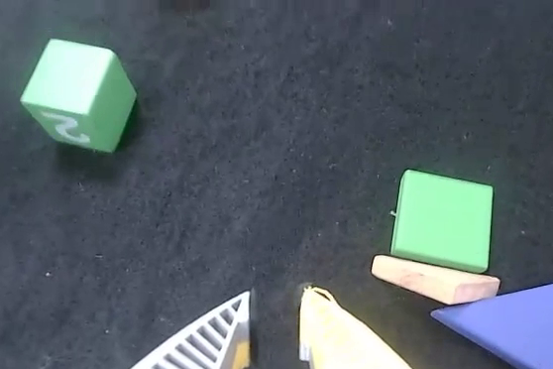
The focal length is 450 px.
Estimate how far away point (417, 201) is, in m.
0.17
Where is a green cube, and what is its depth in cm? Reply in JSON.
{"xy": [78, 94], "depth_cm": 16.3}
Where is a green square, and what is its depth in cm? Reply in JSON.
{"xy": [443, 219], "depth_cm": 16.9}
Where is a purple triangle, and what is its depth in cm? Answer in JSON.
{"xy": [531, 321], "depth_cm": 15.7}
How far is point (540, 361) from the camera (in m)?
0.15
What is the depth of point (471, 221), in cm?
16.9
